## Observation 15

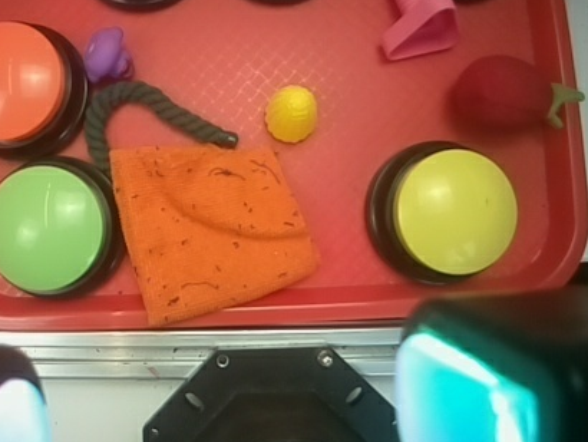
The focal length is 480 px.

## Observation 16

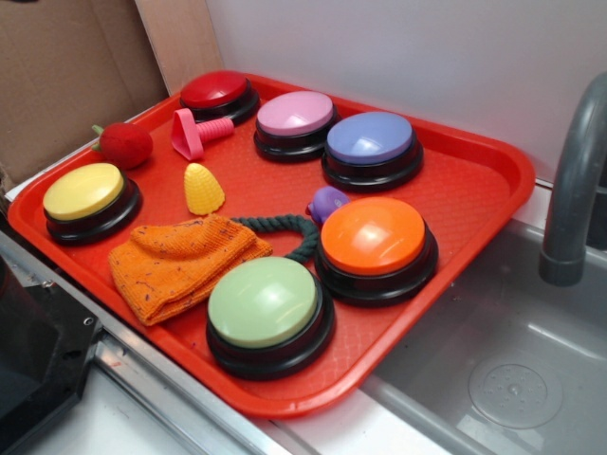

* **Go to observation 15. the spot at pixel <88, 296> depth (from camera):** 27.6 cm
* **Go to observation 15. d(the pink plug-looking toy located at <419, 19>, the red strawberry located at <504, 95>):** 6.6 cm
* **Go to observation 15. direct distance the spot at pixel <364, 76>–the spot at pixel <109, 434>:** 27.4 cm
